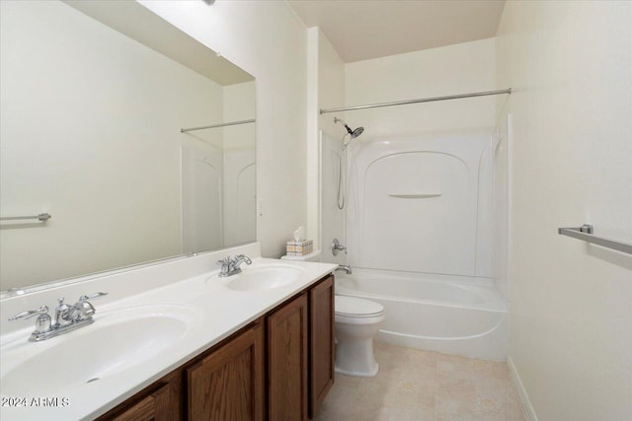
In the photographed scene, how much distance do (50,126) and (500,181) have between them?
2916mm

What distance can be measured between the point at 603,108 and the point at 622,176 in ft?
0.76

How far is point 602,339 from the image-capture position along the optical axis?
33.4 inches

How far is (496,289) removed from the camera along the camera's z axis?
8.65 ft

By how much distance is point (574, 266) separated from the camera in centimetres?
105

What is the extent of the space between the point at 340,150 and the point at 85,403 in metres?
2.97

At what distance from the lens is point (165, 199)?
4.17 feet

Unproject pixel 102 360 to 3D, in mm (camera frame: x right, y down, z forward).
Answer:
(-593, 417, 798)

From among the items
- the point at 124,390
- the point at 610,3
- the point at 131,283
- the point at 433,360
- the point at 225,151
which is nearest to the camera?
the point at 124,390

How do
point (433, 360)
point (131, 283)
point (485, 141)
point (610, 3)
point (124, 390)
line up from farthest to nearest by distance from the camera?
point (485, 141) > point (433, 360) > point (131, 283) > point (610, 3) > point (124, 390)

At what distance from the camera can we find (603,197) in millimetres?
856

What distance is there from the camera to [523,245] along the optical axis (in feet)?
5.69

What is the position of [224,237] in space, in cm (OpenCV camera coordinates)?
(-53, 15, 167)

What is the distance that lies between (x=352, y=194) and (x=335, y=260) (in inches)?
32.6

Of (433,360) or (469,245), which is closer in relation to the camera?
(433,360)

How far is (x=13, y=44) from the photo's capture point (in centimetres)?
82

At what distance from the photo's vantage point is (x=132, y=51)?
114 cm

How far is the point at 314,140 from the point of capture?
2.59 metres

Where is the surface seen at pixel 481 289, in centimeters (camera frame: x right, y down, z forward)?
(155, 74, 270)

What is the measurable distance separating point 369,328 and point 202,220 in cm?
131

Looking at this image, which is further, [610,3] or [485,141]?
[485,141]

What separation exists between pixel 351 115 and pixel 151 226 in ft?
8.84

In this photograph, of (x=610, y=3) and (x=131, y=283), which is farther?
(x=131, y=283)
